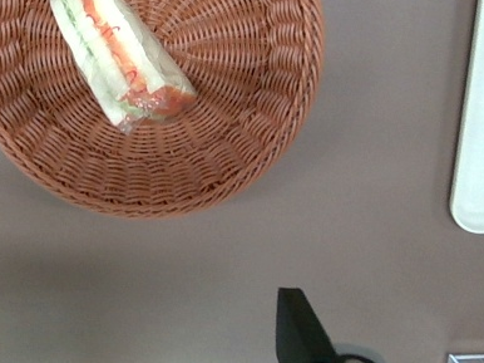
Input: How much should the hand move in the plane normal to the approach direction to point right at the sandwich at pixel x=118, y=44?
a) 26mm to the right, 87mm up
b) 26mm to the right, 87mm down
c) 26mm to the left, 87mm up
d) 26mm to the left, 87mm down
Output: c) 26mm to the left, 87mm up
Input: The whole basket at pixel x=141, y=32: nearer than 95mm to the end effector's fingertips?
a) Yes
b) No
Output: b) No
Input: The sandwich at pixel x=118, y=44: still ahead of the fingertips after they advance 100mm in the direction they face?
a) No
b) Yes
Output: b) Yes
